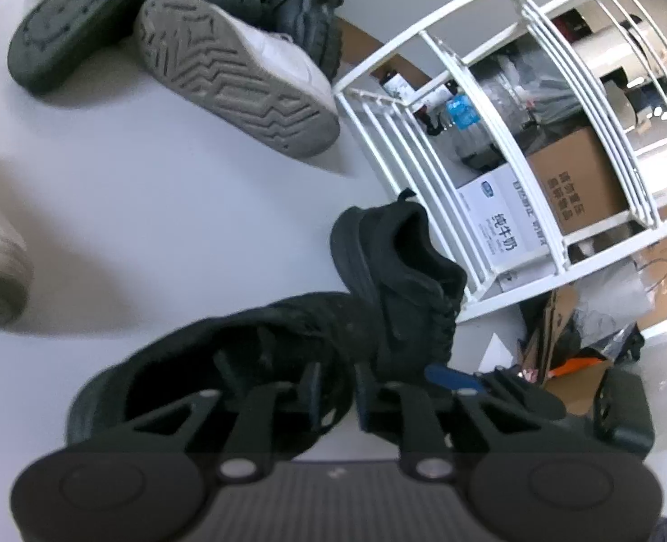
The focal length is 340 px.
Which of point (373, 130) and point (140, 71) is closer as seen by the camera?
point (140, 71)

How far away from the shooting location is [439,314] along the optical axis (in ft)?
1.022

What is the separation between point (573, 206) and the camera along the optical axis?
0.731 m

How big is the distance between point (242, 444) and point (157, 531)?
31mm

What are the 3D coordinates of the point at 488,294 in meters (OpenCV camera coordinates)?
(0.346, 0.049, 0.683)

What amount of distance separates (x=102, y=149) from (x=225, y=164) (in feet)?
0.446

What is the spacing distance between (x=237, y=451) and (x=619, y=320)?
3.333 feet

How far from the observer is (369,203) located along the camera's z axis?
1.609ft

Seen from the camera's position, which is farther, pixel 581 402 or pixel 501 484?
pixel 581 402

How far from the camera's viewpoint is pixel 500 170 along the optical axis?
26.75 inches

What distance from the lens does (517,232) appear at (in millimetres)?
698

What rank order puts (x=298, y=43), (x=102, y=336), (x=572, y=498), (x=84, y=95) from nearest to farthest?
(x=572, y=498), (x=102, y=336), (x=84, y=95), (x=298, y=43)

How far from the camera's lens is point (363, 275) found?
36.4cm

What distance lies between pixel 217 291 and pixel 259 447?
233 millimetres

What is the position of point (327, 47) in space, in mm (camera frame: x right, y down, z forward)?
(-9, -323, 401)

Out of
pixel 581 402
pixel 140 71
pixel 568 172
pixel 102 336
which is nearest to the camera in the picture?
pixel 102 336

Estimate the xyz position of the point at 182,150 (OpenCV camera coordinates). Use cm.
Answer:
(-15.6, -12.6, 30.3)

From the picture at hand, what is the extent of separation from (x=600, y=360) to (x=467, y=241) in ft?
1.996

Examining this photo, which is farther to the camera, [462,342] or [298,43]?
[462,342]

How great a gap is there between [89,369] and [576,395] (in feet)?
3.136

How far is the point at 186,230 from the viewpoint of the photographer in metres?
0.280

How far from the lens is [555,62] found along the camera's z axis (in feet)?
1.318

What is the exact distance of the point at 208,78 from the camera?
30.7cm
